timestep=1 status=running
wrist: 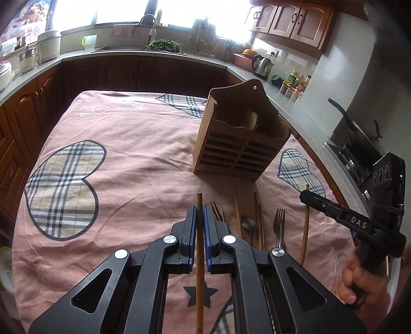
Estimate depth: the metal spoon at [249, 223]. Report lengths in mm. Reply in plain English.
Somewhere near 250 mm.
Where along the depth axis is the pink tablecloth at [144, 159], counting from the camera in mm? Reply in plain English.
The camera is 283 mm from the pink tablecloth at [144, 159].
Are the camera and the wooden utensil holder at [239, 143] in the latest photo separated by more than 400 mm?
no
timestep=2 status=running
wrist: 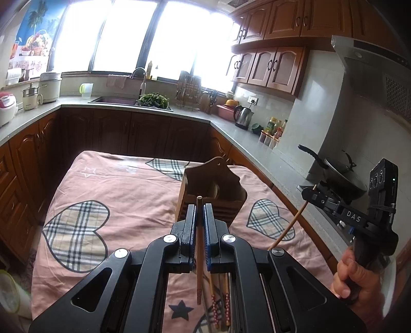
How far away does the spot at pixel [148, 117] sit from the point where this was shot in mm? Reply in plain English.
Close to 1256 mm.
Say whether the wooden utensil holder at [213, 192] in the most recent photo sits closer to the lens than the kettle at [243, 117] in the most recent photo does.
yes
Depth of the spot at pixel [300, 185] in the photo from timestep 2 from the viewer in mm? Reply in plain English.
710 mm, roughly.
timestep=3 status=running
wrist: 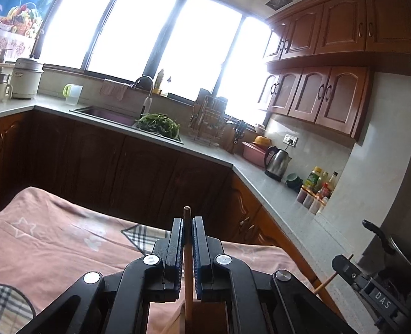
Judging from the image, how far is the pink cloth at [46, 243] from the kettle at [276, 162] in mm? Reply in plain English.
approx 1434 mm
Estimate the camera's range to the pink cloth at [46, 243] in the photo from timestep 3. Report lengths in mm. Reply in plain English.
Looks like 252 mm.
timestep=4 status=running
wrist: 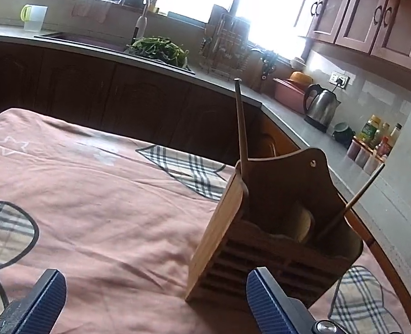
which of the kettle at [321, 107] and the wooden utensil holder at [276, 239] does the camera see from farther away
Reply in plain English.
The kettle.
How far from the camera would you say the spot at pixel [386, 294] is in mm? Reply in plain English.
It's 426 mm away.
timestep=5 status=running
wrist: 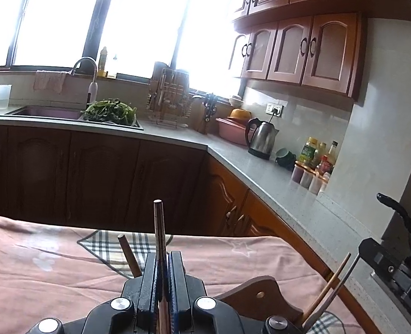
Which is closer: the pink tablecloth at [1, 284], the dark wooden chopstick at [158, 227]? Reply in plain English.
The dark wooden chopstick, by the look of it.
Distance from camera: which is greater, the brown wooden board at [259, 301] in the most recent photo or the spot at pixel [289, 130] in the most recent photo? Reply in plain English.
It's the spot at pixel [289, 130] in the most recent photo.
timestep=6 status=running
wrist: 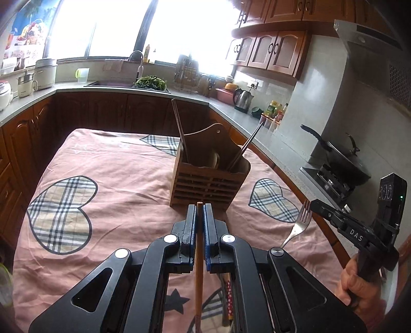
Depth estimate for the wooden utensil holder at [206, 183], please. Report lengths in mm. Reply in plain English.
It's roughly 322 mm from the lens.
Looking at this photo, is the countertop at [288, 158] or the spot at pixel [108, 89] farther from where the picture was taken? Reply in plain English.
The spot at pixel [108, 89] sits farther back.
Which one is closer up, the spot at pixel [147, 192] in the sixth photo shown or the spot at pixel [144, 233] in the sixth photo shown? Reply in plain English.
The spot at pixel [144, 233] in the sixth photo shown, by the look of it.
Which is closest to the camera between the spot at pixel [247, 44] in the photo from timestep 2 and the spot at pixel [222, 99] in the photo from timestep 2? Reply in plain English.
The nearer one is the spot at pixel [247, 44] in the photo from timestep 2.
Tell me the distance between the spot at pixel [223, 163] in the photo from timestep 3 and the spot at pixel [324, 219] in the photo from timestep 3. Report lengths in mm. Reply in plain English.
Around 724 mm, point to point.
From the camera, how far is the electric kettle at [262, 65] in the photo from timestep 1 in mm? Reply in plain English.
It's roughly 1174 mm from the lens.
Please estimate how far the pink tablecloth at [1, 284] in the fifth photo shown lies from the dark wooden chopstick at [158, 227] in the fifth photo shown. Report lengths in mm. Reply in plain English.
Around 293 mm.
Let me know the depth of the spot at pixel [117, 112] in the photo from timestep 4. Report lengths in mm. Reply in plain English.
It's roughly 1273 mm from the lens.
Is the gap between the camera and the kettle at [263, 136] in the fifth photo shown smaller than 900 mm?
no
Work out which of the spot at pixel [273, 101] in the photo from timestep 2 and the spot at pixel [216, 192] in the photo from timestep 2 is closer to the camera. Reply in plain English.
The spot at pixel [216, 192] in the photo from timestep 2 is in front.
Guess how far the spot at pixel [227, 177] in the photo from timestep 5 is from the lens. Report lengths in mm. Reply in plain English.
The depth is 1054 mm.
